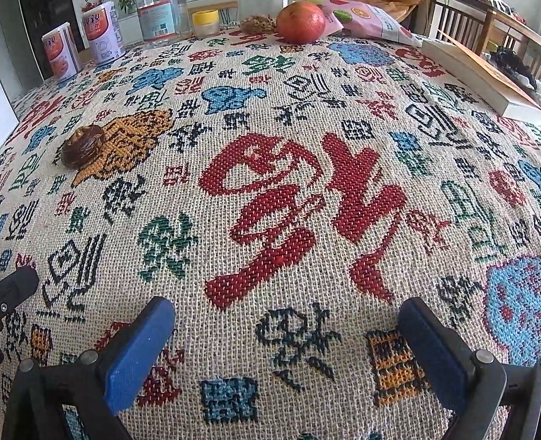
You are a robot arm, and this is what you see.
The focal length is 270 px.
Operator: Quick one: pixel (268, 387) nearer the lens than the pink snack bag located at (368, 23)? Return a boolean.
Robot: True
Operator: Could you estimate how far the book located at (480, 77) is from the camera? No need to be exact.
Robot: 23 cm.
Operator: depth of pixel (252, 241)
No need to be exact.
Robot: 13 cm.
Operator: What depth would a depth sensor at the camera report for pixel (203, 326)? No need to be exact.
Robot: 11 cm.
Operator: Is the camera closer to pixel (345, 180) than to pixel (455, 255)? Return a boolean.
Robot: False
